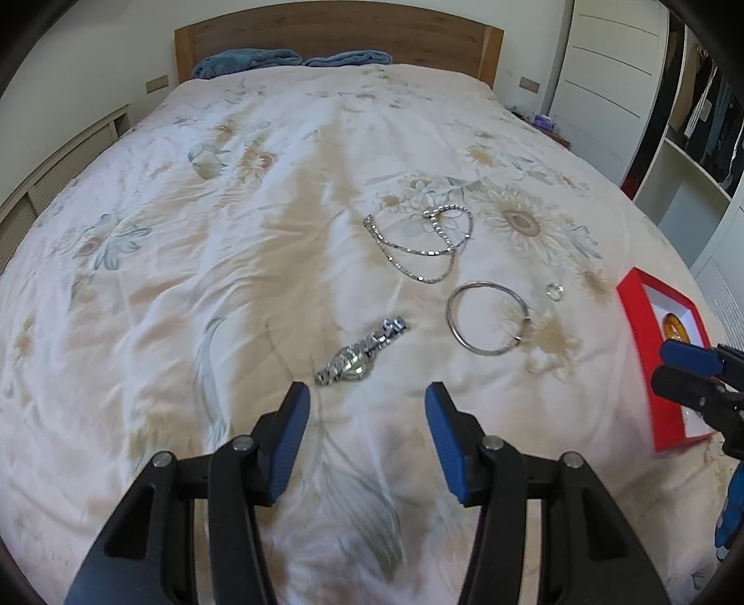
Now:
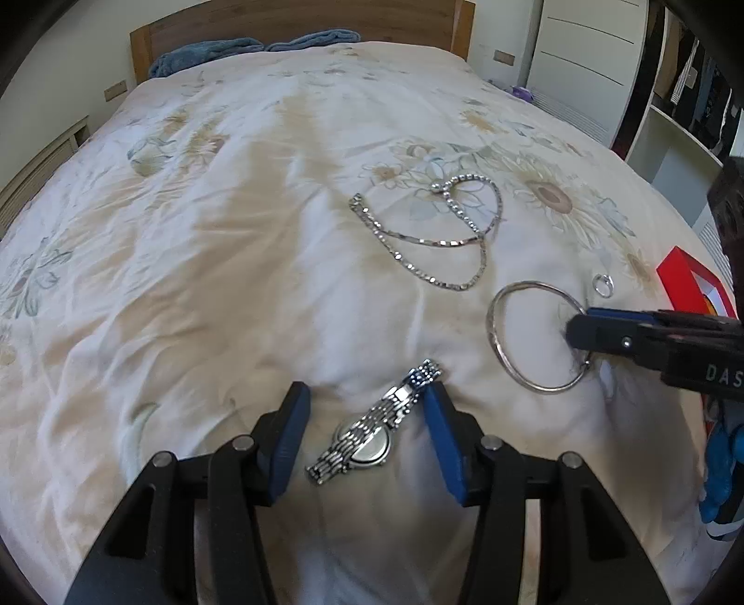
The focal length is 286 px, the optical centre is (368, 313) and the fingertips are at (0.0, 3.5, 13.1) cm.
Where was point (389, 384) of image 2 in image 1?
[371, 330]
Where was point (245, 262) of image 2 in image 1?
[295, 249]
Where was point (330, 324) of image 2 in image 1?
[340, 290]
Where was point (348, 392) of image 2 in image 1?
[346, 331]
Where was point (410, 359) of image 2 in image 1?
[387, 317]
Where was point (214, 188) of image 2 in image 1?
[273, 201]
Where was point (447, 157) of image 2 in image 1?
[439, 190]
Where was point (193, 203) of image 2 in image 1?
[258, 210]
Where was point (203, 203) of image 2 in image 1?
[266, 211]
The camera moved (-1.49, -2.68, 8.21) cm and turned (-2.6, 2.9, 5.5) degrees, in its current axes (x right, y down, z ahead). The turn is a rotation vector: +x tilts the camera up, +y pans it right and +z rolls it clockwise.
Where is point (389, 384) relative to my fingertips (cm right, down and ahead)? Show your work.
Match in image 1: (371, 330)
Lens distortion: small
Without the rotation = (371, 330) rotated by (2.6, -2.9, -5.5) degrees = (358, 317)
Shift in y = 317 - 384 = -67 px
Pixels from centre = 317 - 313 = 4 px
Depth = (focal length * move down - pixels from centre * move ahead) / shift = (286 * (-2.68) - 4 * 8.21) / (-67) = (-766.48 - 32.84) / (-67) = -799.32 / (-67) = 11.9 cm
Right of the camera = (x - centre x) * depth / focal length = (389 - 368) * 11.9 / 286 = 0.9 cm
Down from the camera = (y - centre y) * depth / focal length = (384 - 313) * 11.9 / 286 = 3.0 cm
From the fingertips = (right, down, depth) - fingertips = (0.9, 3.0, 11.9) - (0.0, 3.5, 13.1) = (0.9, -0.5, -1.2) cm
Between the fingers? yes
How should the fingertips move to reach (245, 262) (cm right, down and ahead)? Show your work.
Match in image 1: (295, 249)
Lens distortion: too large to triangulate
Depth by eye ~ 13.4 cm
Right of the camera ~ -6.2 cm
Down from the camera ~ -2.6 cm
From the fingertips = (right, down, depth) - fingertips = (-6.2, -2.6, 13.4) - (0.0, 3.5, 13.1) = (-6.2, -6.1, 0.3) cm
Between the fingers? no
